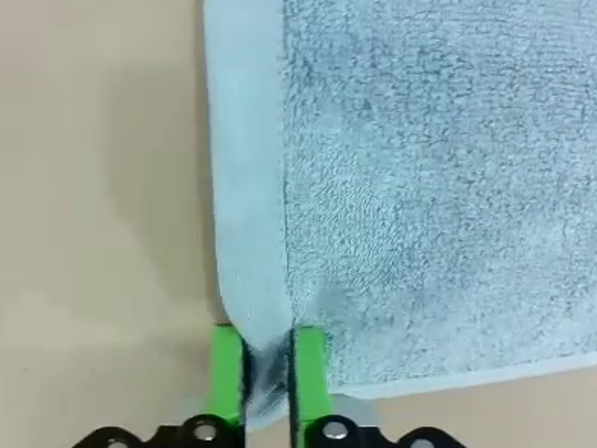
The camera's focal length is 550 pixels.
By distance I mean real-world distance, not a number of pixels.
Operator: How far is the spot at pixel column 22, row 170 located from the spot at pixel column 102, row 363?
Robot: 2.4 inches
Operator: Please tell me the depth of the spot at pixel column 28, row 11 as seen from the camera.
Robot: 4.4 inches
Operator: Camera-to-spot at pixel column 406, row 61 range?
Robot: 5.1 inches
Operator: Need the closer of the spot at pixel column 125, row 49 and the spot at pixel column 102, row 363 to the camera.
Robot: the spot at pixel column 125, row 49
